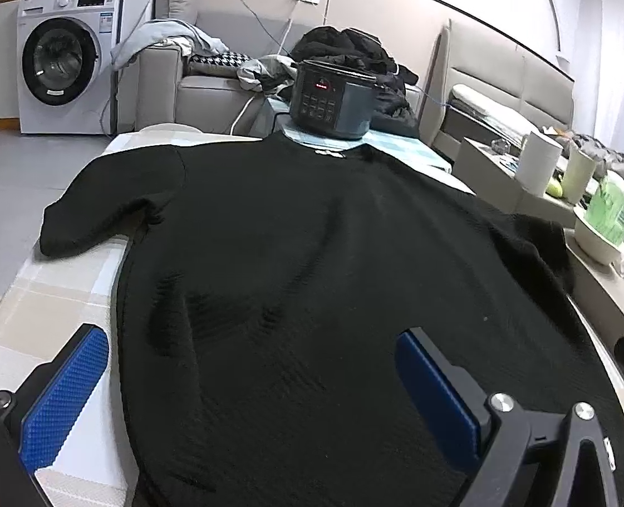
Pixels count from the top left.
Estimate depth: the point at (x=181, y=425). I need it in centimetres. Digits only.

17

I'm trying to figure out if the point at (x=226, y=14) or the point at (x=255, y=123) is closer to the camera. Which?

point at (x=255, y=123)

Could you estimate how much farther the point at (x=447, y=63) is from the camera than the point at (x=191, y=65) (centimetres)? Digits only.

83

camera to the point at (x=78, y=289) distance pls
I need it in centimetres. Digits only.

24

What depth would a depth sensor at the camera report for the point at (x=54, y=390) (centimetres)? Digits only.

6

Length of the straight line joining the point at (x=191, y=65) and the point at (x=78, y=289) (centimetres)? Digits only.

160

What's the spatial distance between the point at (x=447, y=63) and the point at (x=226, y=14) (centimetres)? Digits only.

171

